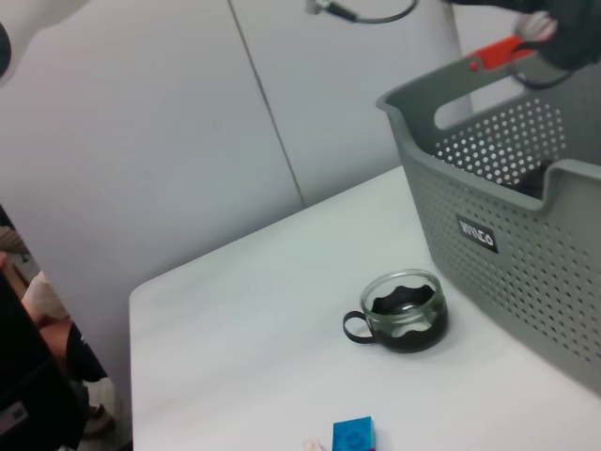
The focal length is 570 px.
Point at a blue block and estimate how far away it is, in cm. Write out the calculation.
Location: (355, 434)
Opposite edges: (333, 434), (374, 434)
Size in the image = 374 - 333 = 41 px
True size ≈ 3.3 cm
Depth = focal length × true size / size in the image = 570 × 3.3 / 41 = 45.9 cm
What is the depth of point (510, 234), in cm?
40.9
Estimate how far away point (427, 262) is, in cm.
62.9
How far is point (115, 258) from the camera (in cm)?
83.7
